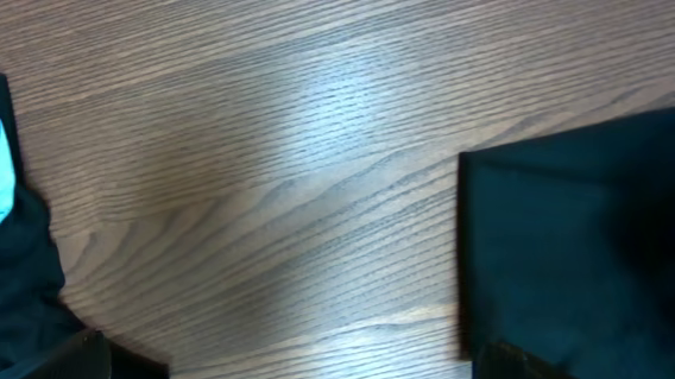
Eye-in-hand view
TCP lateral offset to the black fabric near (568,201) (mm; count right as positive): 205
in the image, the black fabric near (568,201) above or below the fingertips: above
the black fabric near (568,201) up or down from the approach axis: down
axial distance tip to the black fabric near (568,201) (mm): 193
